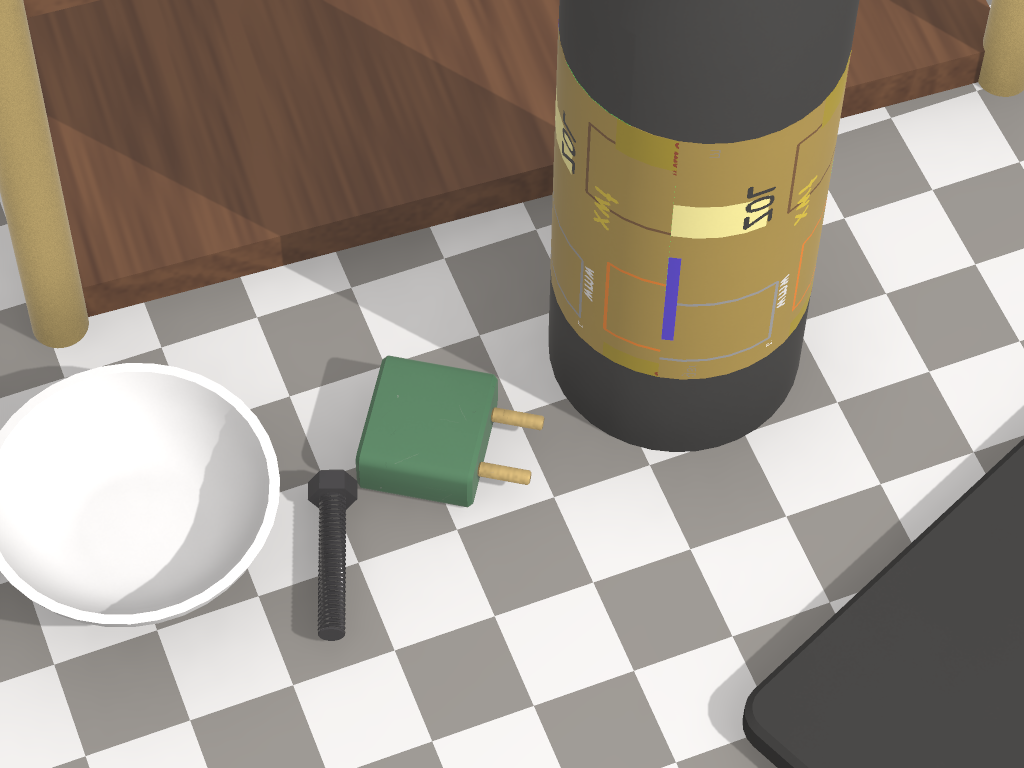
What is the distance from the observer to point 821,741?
2.640 ft

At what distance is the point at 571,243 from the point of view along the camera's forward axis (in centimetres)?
81.1

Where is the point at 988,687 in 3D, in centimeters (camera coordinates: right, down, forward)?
(13.2, 8.4, 81.4)

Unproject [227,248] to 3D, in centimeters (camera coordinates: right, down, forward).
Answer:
(-8.6, -4.1, 88.7)

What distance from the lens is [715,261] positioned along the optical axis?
0.79 m

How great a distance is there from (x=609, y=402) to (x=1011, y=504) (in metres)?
0.12

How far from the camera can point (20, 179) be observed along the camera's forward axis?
814 mm

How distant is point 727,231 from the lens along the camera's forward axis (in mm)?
774

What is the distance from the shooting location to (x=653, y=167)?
754mm

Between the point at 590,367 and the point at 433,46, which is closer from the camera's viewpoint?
the point at 590,367

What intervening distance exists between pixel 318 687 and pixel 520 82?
21.1 centimetres

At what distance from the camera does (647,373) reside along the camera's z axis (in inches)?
32.85

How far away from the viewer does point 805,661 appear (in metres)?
0.82

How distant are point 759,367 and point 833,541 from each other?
5.6cm

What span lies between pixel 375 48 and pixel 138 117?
0.256ft

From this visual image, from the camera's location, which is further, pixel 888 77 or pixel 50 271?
pixel 888 77

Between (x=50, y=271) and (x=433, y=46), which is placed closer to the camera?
(x=50, y=271)
